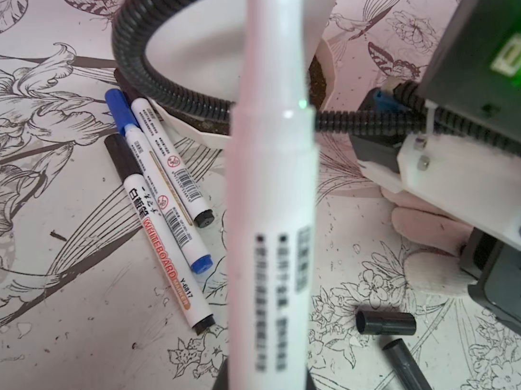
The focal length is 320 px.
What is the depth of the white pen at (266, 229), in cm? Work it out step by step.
Real span ≈ 1.3 cm
Edges: (225, 229), (314, 231)
Span in pixels = √((314 - 225)² + (231 - 229)²) = 89 px
Distance from the camera = focal length · real span / span in pixels = 320 · 1.3 / 89 = 4.7 cm
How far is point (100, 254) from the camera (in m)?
0.197
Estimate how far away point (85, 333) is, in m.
0.178
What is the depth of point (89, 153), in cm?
22.5
